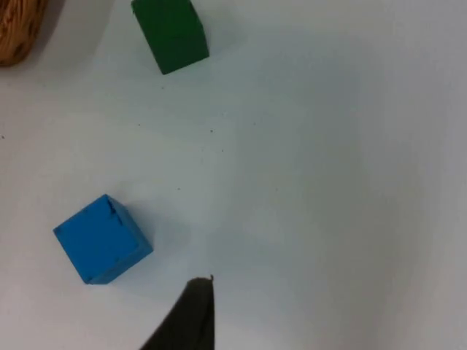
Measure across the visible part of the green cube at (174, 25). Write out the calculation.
Physical size ≈ 4.8 cm
Edge pixels: (146, 39), (198, 15)
Apparent size = √((198 − 146)² + (39 − 15)²) = 57 px
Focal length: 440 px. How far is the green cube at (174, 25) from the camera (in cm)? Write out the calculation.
Depth = focal length × physical size / apparent size = 440 × 4.8 / 57 = 37.1 cm
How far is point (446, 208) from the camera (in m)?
0.381
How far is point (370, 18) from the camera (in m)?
0.430
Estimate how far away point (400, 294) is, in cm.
36.5
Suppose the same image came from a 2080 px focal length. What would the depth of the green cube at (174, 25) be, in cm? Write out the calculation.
Depth = focal length × physical size / apparent size = 2080 × 4.8 / 57 = 175.2 cm
